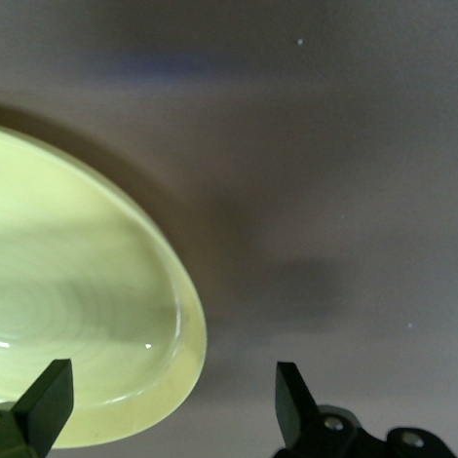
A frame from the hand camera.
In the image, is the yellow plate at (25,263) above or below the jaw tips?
above
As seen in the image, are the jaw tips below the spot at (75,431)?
no
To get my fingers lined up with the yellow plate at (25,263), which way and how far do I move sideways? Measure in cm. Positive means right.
-6.3
